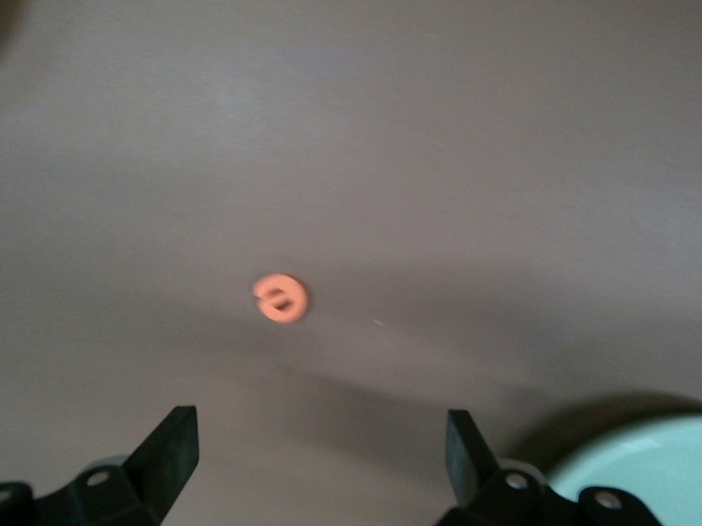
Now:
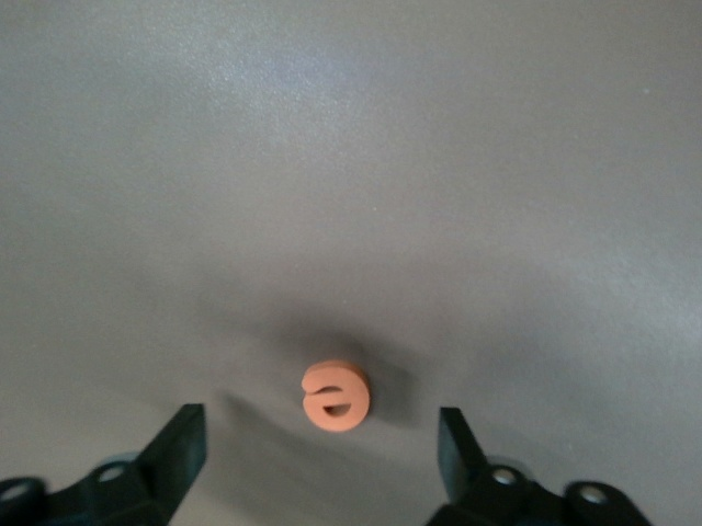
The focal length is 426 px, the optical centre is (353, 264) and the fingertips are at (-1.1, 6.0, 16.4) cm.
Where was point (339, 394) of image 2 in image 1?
[284, 295]
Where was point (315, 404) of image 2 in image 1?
[268, 307]
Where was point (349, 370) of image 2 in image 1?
[290, 278]
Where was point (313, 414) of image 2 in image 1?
[266, 311]
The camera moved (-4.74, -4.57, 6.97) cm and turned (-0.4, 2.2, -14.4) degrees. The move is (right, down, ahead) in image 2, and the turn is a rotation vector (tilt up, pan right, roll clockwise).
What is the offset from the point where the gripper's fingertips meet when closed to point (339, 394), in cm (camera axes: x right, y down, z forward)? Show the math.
Same point in image 1: (284, 295)
Lens distortion: small
Without the rotation = (284, 295) rotated by (0.4, -2.2, 14.4) degrees = (262, 272)
Shift in y = 272 - 394 = -122 px
Pixels from centre = 272 - 264 = 8 px
Depth = (focal length * move down - pixels from centre * move ahead) / shift = (426 * (-4.57) - 8 * 6.97) / (-122) = (-1946.82 - 55.76) / (-122) = -2002.58 / (-122) = 16.4 cm
Right of the camera = (x - centre x) * depth / focal length = (339 - 353) * 16.4 / 426 = -0.5 cm
Down from the camera = (y - centre y) * depth / focal length = (394 - 264) * 16.4 / 426 = 5.0 cm
Offset = (right, down, depth) - fingertips = (-0.5, 5.0, 16.4) - (-1.1, 6.0, 16.4) = (0.6, -1.0, 0.0) cm
Would the fingertips close on that exact spot? yes
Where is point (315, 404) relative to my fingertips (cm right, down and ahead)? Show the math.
Same point in image 1: (268, 307)
Lens distortion: small
Without the rotation = (268, 307) rotated by (0.4, -2.2, 14.4) degrees = (243, 280)
Shift in y = 280 - 404 = -124 px
Pixels from centre = 280 - 264 = 16 px
Depth = (focal length * move down - pixels from centre * move ahead) / shift = (426 * (-4.57) - 16 * 6.97) / (-124) = (-1946.82 - 111.52) / (-124) = -2058.34 / (-124) = 16.6 cm
Right of the camera = (x - centre x) * depth / focal length = (315 - 353) * 16.6 / 426 = -1.5 cm
Down from the camera = (y - centre y) * depth / focal length = (404 - 264) * 16.6 / 426 = 5.5 cm
Offset = (right, down, depth) - fingertips = (-1.5, 5.5, 16.6) - (-1.1, 6.0, 16.4) = (-0.4, -0.5, 0.2) cm
Would the fingertips close on that exact spot? yes
